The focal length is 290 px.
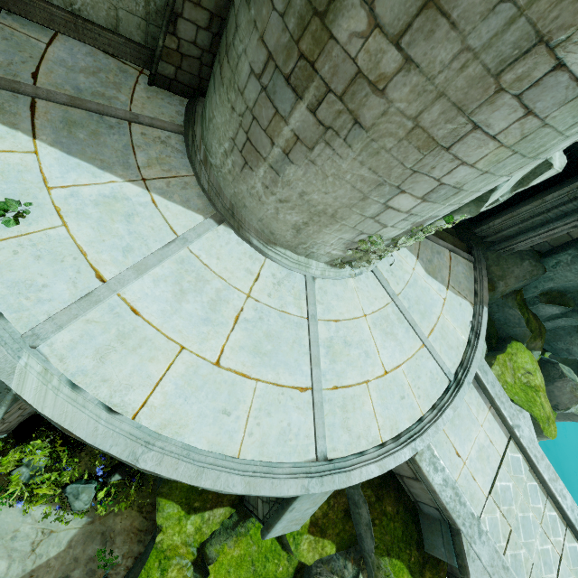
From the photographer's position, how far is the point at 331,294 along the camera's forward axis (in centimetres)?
673

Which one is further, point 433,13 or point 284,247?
point 284,247

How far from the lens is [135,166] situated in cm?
541

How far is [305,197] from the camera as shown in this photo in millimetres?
4852

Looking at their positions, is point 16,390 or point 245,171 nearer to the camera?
point 16,390

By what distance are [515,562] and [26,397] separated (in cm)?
1073

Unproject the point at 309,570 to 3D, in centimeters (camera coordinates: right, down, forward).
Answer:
(48, 662, 680)

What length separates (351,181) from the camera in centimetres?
431

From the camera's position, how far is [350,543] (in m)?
7.09

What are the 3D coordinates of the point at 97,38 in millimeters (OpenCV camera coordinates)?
(-3782, -4963, 5723)

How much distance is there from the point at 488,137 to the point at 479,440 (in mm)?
7781

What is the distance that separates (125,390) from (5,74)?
18.4 ft

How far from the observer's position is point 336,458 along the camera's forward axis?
5527 mm

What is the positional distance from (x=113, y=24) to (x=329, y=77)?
208 inches

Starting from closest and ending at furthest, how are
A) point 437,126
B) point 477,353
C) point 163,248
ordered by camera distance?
point 437,126, point 163,248, point 477,353

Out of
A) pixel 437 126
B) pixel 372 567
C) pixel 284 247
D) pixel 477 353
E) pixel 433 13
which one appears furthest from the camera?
pixel 477 353

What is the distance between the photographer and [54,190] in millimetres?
4645

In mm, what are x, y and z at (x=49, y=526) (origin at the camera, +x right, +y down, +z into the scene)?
(-5186, 5127, 6250)

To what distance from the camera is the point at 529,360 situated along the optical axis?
10.3 metres

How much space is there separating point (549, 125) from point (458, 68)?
4.55 ft

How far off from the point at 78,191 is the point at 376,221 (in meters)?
5.05

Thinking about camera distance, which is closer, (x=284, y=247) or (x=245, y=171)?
(x=245, y=171)

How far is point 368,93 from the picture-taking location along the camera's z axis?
10.9ft
